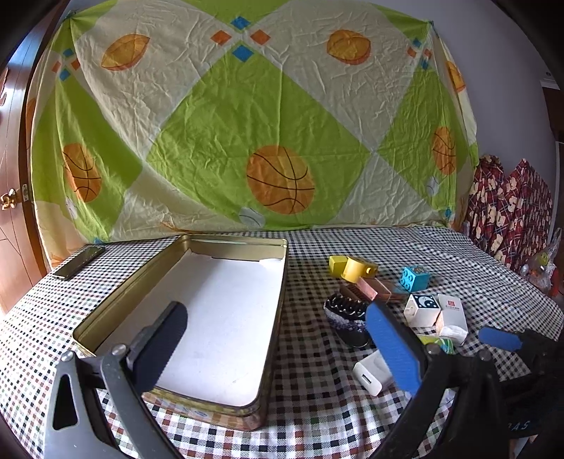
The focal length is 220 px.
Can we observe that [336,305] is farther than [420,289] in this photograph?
No

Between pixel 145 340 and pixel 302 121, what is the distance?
0.474 meters

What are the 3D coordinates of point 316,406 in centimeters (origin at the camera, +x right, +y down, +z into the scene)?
(3.5, 14.0, 14.1)

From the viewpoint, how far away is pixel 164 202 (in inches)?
17.86

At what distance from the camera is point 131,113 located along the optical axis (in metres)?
0.337

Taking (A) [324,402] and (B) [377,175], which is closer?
(A) [324,402]

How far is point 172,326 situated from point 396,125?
24.46 inches

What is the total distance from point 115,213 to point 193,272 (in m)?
0.299

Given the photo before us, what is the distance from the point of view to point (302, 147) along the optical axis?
0.439 metres

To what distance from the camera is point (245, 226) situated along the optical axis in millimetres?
517

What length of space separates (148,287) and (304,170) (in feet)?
1.264

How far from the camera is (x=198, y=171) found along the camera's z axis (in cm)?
42.7

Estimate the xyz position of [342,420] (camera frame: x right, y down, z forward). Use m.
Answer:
(0.055, 0.146, 0.125)

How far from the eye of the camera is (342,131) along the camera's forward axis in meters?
0.438

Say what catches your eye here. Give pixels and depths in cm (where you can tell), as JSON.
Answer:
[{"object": "basketball-print sheet", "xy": [279, 141], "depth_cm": 42.6}, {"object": "open gold tin", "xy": [282, 244], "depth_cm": 35.2}, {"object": "dark phone", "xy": [79, 266]}]

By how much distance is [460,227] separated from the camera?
2.022 feet

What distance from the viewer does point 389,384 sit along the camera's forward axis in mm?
145

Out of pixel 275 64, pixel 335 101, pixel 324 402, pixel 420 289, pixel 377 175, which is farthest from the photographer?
pixel 377 175
